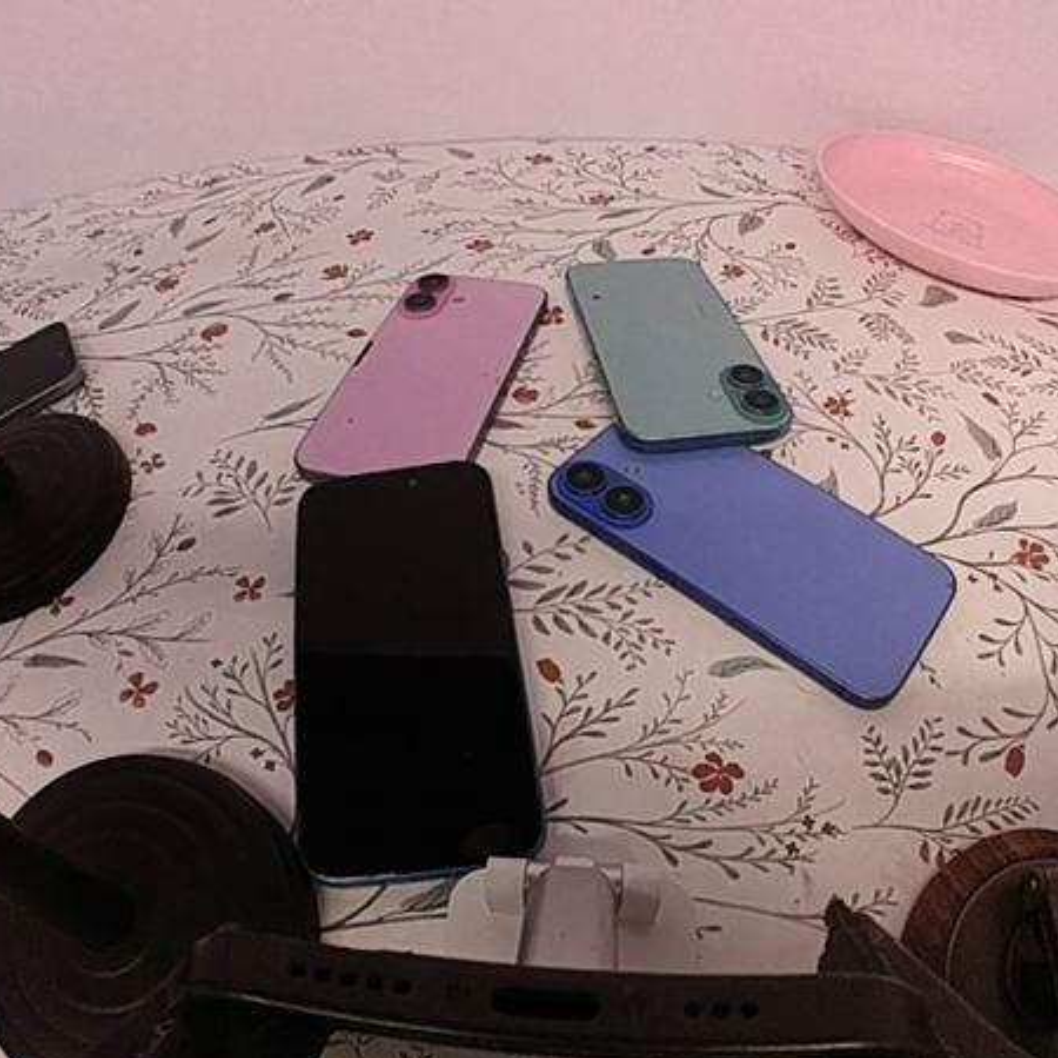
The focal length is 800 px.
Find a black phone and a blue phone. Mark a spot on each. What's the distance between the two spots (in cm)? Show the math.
Black phone: pixel (417, 765), depth ≈ 22.5 cm
Blue phone: pixel (824, 586), depth ≈ 26.2 cm
Gap in the image plane ≈ 14.2 cm
Depth gap = 26.2 - 22.5 = 3.7 cm
Straight-line distance = √(gap in the image plane² + depth gap²) = √(14.2² + 3.7²) = 14.7 cm
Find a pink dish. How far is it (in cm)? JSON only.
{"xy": [943, 205], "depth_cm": 45.0}
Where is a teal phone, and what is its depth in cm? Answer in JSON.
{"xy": [687, 377], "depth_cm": 32.0}
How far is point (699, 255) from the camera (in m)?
0.410
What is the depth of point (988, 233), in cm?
43.0
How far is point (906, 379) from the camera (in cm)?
34.1
